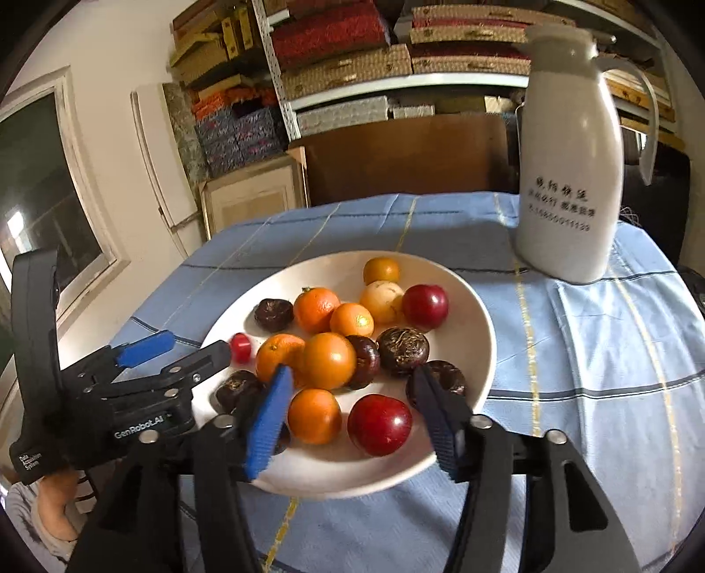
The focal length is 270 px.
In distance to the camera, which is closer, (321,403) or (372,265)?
(321,403)

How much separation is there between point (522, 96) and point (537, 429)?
1190mm

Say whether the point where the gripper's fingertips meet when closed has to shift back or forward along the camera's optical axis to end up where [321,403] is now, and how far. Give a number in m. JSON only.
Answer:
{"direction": "forward", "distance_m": 0.031}

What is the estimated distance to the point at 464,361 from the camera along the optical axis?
0.184 meters

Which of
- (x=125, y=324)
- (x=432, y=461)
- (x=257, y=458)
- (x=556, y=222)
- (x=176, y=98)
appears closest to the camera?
(x=257, y=458)

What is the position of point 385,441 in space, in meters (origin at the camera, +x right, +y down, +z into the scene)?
(0.017, 0.080, 0.138)

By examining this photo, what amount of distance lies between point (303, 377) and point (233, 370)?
0.097m

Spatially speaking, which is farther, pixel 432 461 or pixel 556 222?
pixel 556 222

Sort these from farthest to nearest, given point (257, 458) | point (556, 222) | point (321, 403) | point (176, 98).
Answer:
point (176, 98) → point (556, 222) → point (321, 403) → point (257, 458)

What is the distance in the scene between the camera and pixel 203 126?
109.1 cm

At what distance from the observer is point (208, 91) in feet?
3.177

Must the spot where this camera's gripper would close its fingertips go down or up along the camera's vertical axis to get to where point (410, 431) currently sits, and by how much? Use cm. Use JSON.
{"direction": "down", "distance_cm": 5.0}

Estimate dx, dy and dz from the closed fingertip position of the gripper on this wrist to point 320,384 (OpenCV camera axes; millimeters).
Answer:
(-24, 19, 44)

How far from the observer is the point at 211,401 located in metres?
0.189

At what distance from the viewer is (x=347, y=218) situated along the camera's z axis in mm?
483

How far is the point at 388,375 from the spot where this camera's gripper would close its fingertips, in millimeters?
78

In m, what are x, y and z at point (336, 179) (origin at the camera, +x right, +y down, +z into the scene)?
(-0.075, -0.501, 1.048)

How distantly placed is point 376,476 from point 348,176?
1.087 meters

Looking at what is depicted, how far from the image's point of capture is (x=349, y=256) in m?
0.309

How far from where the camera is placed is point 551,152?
0.189 metres

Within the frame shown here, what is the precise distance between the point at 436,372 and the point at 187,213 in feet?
4.937

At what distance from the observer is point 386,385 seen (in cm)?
19.8

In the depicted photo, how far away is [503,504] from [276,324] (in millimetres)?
245

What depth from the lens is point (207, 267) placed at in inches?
17.98

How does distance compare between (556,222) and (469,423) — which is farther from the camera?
(556,222)

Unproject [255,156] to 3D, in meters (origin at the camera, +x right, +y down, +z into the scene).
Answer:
(-0.495, -0.722, 1.160)

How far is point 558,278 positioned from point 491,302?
10.0 centimetres
